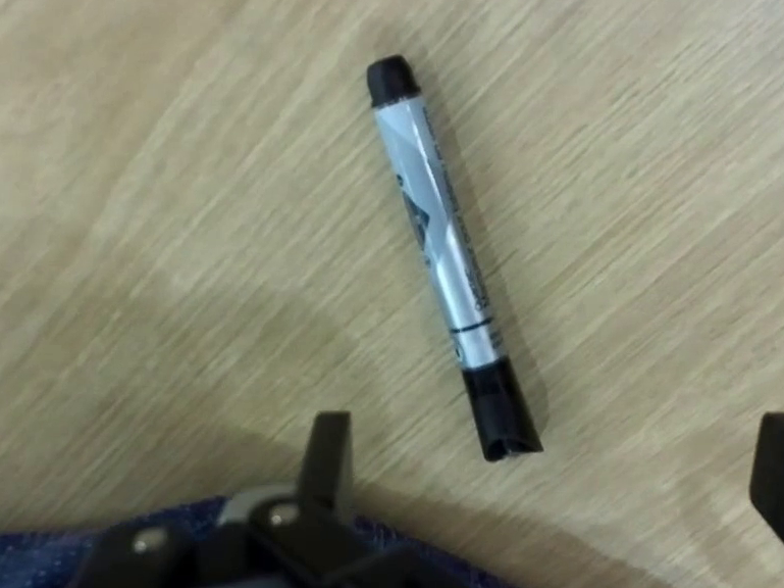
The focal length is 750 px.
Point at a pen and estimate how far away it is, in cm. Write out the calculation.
Position in the image: (506, 428)
Edge pixels: (382, 59), (513, 454)
Size in the image = sqrt((513 - 382)**2 + (454 - 59)**2) = 416 px
Physical size ~ 13.2 cm
Distance = focal length * physical size / size in the image = 750 * 13.2 / 416 = 23.8 cm
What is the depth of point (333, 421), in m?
0.150
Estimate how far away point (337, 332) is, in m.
0.257
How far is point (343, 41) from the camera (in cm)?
23.1
